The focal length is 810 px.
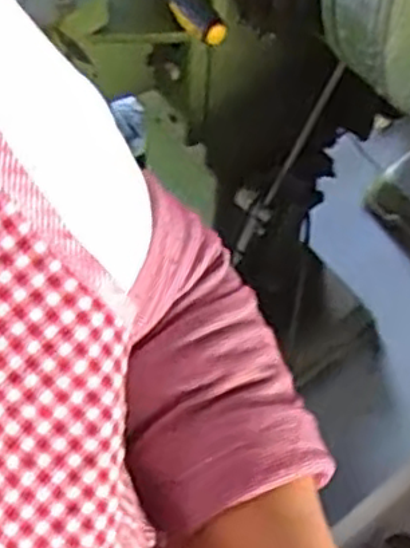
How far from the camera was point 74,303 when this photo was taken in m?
0.230

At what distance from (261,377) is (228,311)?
3.5 centimetres

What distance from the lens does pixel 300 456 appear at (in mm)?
351

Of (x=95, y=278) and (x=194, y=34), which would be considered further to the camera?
(x=194, y=34)

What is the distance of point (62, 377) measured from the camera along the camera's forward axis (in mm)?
229

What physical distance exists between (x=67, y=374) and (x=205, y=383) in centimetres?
13.6

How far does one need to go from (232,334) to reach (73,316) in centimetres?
15.0

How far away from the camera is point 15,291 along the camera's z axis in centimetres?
22.5

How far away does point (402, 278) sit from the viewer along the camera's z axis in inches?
65.04

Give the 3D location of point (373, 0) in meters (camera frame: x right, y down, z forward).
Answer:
(0.132, -0.213, 0.643)

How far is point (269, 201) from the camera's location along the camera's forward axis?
1098 mm

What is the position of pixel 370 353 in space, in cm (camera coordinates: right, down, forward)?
(31.6, 15.1, 153.6)

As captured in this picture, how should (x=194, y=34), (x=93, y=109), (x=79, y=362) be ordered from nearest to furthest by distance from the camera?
(x=79, y=362) < (x=93, y=109) < (x=194, y=34)

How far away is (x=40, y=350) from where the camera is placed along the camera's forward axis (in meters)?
0.228

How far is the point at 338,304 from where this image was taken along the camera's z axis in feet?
5.031

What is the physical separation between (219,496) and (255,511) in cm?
1.7

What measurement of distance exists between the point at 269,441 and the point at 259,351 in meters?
0.045

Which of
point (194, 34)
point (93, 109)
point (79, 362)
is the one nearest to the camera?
point (79, 362)

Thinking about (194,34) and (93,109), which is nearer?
(93,109)

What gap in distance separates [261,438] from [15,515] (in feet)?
0.476

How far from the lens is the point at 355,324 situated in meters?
1.536

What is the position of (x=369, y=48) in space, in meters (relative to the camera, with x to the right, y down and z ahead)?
(0.139, -0.190, 0.693)
